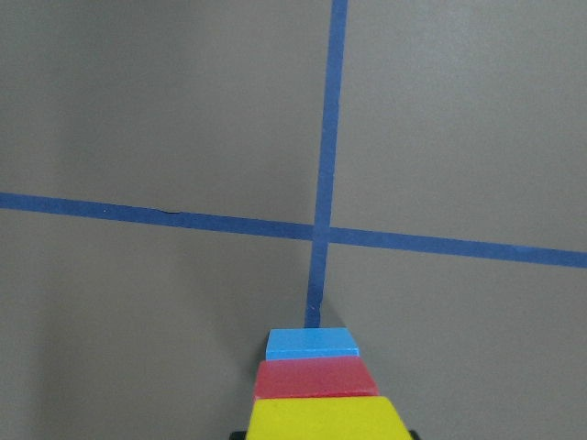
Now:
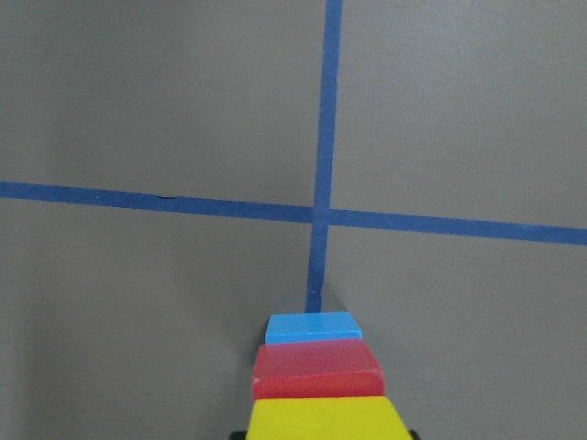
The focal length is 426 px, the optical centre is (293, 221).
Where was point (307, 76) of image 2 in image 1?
[311, 98]
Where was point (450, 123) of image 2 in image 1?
[448, 146]
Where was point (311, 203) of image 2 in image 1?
[312, 221]
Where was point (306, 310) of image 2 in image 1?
[305, 325]
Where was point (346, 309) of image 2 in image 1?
[344, 325]
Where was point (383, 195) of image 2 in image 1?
[382, 215]
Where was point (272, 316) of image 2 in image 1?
[273, 331]
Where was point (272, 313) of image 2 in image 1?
[273, 327]
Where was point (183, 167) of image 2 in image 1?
[189, 183]
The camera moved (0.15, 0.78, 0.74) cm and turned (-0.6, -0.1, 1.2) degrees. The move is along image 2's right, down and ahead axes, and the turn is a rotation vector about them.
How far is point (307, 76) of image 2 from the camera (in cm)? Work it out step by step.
Match in image 1: (311, 98)
Lens distortion: small
With the camera's turn undone = (311, 98) rotated by (0.6, 0.1, -1.2) degrees = (309, 93)
Disparity in y = 93 - 76 = 17 px
Pixels from centre = 93 - 221 = -128 px
Depth = (focal length × move down - pixels from centre × move ahead) / disparity = (426 × 0.78 - (-128) × 0.74) / 17 = (332.28 - (-94.72)) / 17 = 427 / 17 = 25.1 cm
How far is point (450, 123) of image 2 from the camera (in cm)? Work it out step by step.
Match in image 1: (448, 146)
Lens distortion: small
With the camera's turn undone = (448, 146) rotated by (0.6, 0.1, -1.2) degrees = (447, 138)
Disparity in y = 138 - 123 = 15 px
Pixels from centre = 138 - 221 = -83 px
Depth = (focal length × move down - pixels from centre × move ahead) / disparity = (426 × 0.78 - (-83) × 0.74) / 15 = (332.28 - (-61.42)) / 15 = 393.7 / 15 = 26.2 cm
